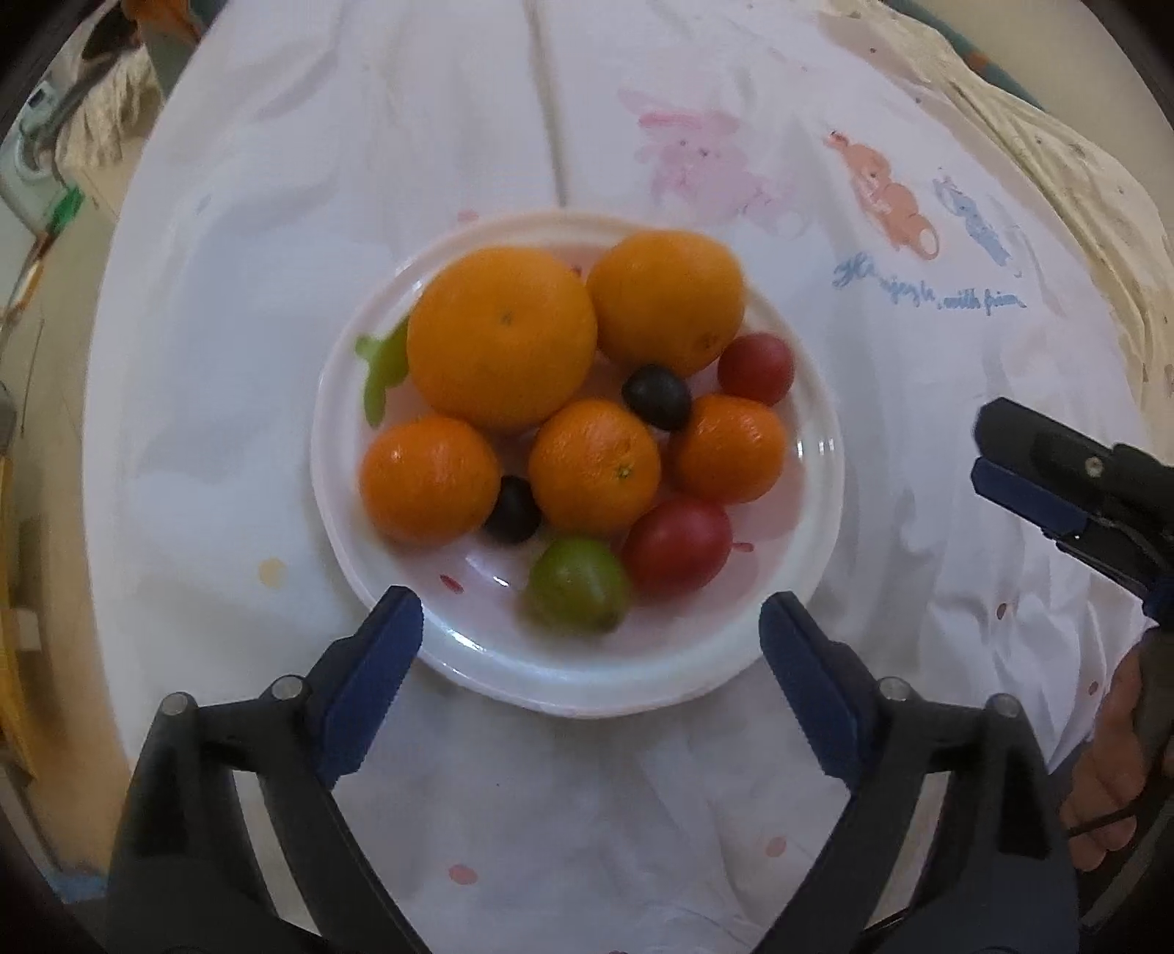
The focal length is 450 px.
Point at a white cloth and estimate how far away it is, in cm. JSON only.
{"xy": [323, 137], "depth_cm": 16.4}
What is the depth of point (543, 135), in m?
0.204
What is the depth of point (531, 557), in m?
0.154
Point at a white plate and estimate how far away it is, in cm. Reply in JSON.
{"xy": [674, 650], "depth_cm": 13.8}
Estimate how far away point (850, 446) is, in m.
0.182
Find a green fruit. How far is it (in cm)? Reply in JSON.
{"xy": [580, 588], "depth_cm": 13.0}
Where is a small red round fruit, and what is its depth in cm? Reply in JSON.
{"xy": [756, 369], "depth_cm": 16.3}
